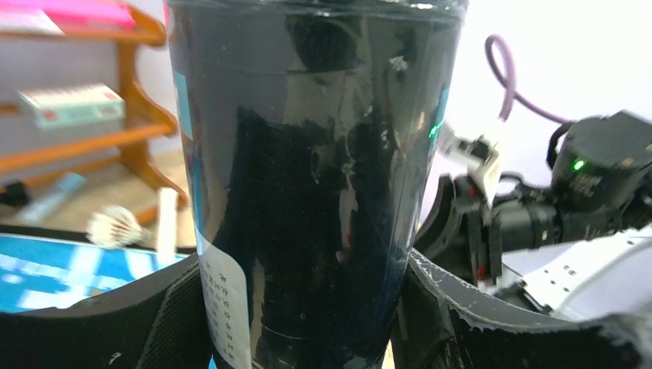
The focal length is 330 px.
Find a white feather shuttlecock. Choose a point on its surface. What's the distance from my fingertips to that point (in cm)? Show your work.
Where the fingertips would meet: at (313, 243), depth ≈ 14.8 cm
White feather shuttlecock: at (114, 230), depth ≈ 47.6 cm
Ahead = object depth − fingertip depth = 47.6 − 14.8 = 32.8 cm
Right of the fingertips ≈ -30.7 cm
Down from the fingertips ≈ 3.7 cm
Distance = √(ahead² + right² + down²) = √(32.8² + (-30.7)² + 3.7²) = 45.1 cm
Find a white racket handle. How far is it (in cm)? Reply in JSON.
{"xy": [166, 234], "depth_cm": 51.4}
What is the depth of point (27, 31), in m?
0.357
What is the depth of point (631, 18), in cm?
55.6
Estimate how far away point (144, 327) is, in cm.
7.6
